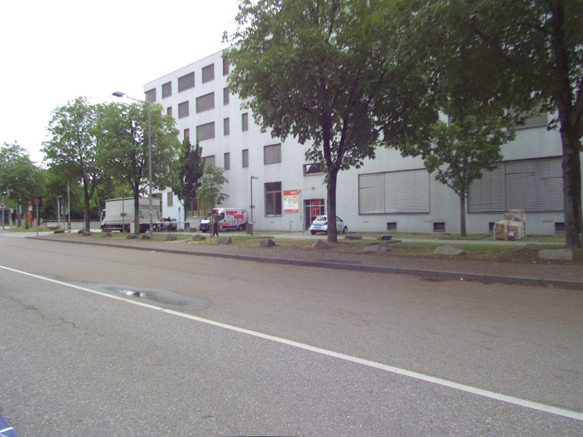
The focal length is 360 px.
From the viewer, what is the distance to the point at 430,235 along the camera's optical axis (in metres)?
27.5

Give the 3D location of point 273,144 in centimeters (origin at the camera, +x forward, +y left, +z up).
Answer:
(3736, 193, 744)

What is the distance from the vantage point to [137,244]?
63.7ft

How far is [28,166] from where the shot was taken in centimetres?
3893

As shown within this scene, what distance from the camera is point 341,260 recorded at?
38.5 ft

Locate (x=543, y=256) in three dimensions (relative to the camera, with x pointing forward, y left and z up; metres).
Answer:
(10.41, -6.82, -0.99)

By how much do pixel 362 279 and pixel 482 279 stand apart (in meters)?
2.65

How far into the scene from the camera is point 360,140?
17023mm

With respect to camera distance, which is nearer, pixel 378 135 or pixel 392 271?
pixel 392 271

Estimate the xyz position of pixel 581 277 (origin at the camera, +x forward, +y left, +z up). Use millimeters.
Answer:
(7931, -5918, -1171)

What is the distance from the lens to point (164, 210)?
48472mm

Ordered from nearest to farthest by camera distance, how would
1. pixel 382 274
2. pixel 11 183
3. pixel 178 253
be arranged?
pixel 382 274
pixel 178 253
pixel 11 183

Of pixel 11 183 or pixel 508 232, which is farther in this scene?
pixel 11 183

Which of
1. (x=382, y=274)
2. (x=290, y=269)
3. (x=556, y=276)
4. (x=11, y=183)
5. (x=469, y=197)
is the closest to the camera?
(x=556, y=276)

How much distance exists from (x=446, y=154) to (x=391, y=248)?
13865 mm

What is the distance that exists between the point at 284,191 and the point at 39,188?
2819cm

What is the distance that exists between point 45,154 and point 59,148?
2347mm

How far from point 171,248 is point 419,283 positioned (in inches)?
475

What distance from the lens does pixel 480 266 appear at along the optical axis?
386 inches

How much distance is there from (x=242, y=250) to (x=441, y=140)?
14.1 metres

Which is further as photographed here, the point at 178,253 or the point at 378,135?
the point at 178,253

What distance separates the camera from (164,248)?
17.3 metres

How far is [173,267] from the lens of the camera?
11282mm
